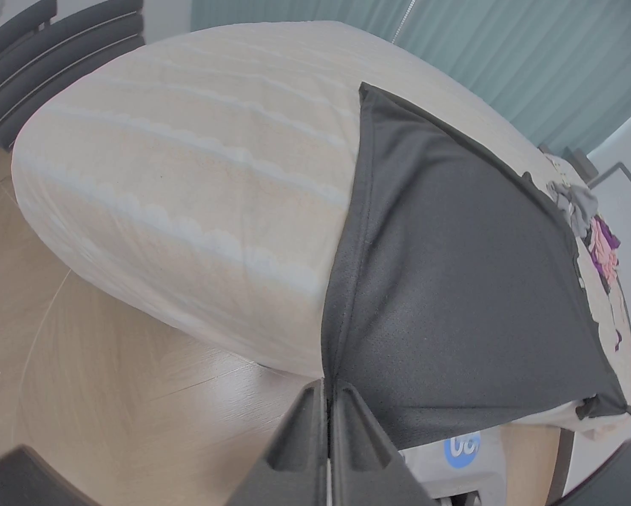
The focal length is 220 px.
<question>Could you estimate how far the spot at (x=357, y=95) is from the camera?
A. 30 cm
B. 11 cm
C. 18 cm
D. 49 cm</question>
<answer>A. 30 cm</answer>
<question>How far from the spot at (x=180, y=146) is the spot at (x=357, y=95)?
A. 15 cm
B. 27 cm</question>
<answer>B. 27 cm</answer>
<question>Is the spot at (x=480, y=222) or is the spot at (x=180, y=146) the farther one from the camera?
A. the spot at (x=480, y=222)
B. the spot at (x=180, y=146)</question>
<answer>A. the spot at (x=480, y=222)</answer>
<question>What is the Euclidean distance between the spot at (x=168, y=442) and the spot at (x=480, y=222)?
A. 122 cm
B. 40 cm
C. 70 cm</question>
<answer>C. 70 cm</answer>
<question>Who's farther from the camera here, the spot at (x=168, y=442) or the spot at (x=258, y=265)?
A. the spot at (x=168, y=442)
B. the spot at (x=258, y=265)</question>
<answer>A. the spot at (x=168, y=442)</answer>
